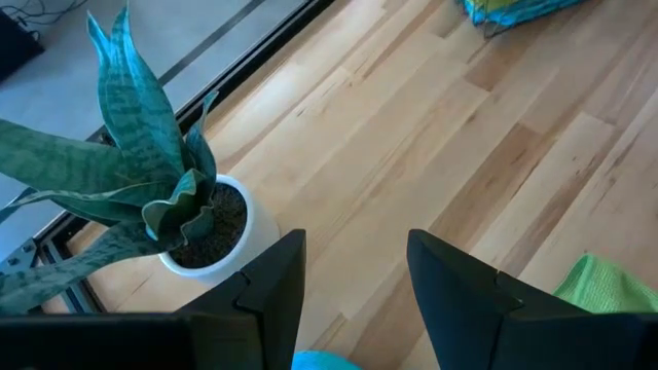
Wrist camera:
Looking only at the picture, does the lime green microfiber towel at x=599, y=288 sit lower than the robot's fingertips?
yes
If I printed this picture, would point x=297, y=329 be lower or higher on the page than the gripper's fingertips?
lower
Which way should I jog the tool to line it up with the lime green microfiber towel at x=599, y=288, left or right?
right
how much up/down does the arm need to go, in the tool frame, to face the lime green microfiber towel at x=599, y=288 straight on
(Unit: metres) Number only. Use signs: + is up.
-0.114
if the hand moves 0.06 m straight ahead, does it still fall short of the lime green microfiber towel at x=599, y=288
yes
